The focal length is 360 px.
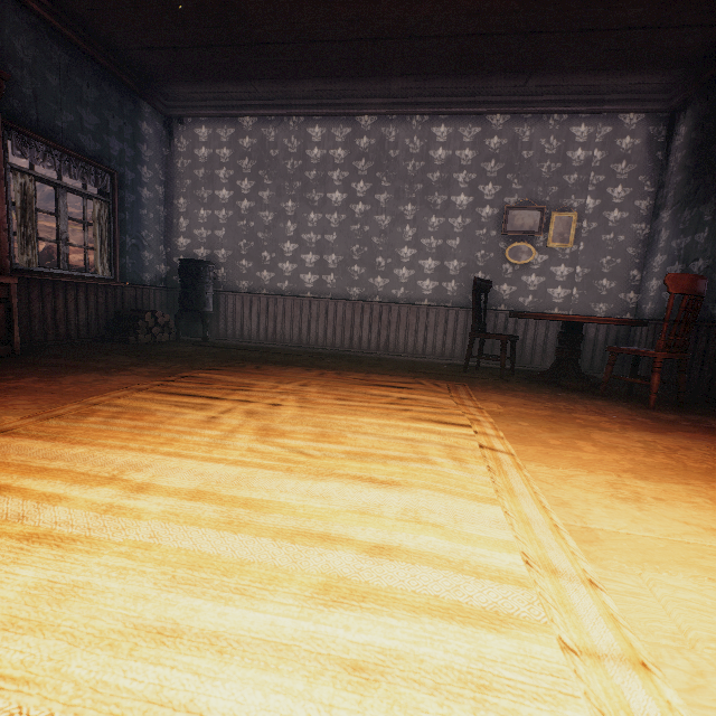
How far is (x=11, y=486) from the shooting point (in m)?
1.21

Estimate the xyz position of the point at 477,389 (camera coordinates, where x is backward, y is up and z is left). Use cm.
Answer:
(-360, -32, -120)

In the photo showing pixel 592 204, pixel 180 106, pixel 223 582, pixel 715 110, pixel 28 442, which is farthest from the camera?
pixel 180 106

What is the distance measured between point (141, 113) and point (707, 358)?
8.44 metres

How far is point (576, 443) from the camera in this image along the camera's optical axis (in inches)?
86.6

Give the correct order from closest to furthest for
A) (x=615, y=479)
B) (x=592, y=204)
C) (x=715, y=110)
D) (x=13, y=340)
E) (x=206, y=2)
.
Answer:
(x=615, y=479)
(x=13, y=340)
(x=206, y=2)
(x=715, y=110)
(x=592, y=204)

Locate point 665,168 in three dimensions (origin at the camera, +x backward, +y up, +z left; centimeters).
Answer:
(-503, 266, -432)

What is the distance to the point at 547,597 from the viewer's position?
0.88m

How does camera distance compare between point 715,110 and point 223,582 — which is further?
point 715,110

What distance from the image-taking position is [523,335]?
5.67 metres

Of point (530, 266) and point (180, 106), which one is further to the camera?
point (180, 106)

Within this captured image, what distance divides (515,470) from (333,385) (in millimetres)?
1751

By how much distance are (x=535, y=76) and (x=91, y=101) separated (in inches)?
235

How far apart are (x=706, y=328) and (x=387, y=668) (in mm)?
5173

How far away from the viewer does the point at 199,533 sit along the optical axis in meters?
1.03

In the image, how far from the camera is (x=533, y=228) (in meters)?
5.46

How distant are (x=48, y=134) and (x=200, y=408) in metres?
4.60

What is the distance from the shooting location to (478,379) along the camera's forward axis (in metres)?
4.18

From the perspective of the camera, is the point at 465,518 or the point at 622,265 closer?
the point at 465,518

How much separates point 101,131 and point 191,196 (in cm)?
148

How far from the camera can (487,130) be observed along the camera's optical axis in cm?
543

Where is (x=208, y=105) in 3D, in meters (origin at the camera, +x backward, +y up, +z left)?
(-5.97, 4.21, 2.49)

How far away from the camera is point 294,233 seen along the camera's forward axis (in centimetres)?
609
